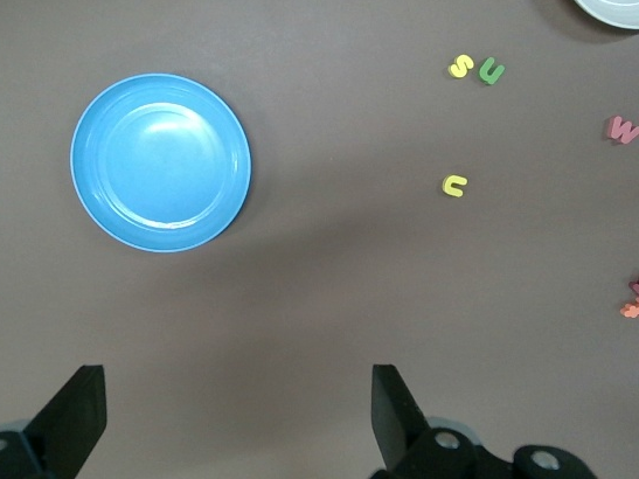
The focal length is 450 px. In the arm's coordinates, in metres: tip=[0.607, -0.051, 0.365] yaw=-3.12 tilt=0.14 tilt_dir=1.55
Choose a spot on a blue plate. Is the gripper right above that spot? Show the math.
Blue plate: at (160, 151)
Where the gripper would land: (261, 183)
Offset right in the picture ≈ -0.112 m
Offset up in the picture ≈ 0.041 m
Picture right, in the arm's axes = (cos(yaw), sin(yaw)) = (cos(-3.12), sin(-3.12)) = (-1.000, -0.022)
Picture up, in the arm's axes = (-sin(yaw), cos(yaw)) = (0.022, -1.000)
Move = offset right × picture right + offset up × picture up = -0.112 × (-1.000, -0.022) + 0.041 × (0.022, -1.000) = (0.113, -0.039) m
New position = tip + move = (0.607, -0.051) + (0.113, -0.039) = (0.720, -0.090) m
Length of the move = √(0.113² + (-0.039)²) = 0.120 m
Lined up (within 0.02 m)? 0.120 ≥ 0.02, so no
